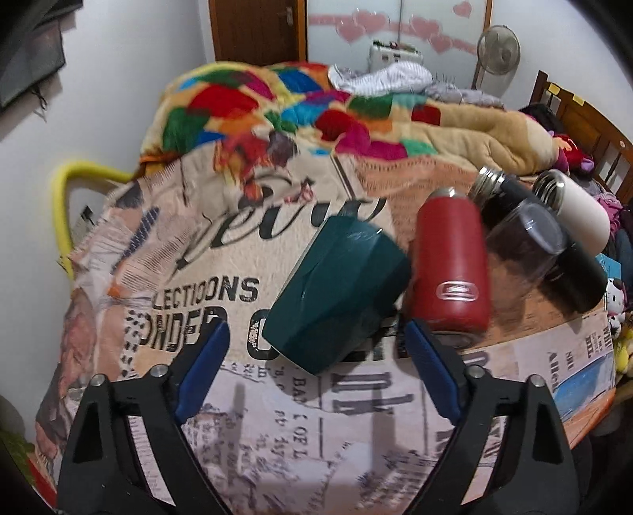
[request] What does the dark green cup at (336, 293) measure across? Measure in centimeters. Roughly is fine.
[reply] about 6 centimeters
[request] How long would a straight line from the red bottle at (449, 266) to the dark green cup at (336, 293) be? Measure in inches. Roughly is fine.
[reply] about 3 inches
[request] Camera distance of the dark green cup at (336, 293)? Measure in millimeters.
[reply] about 126 millimeters
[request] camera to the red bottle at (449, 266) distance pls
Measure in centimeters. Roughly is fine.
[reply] about 14 centimeters
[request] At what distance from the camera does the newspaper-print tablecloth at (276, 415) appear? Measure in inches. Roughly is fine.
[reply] about 6 inches
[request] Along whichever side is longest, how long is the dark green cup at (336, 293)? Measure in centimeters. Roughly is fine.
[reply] about 9 centimeters
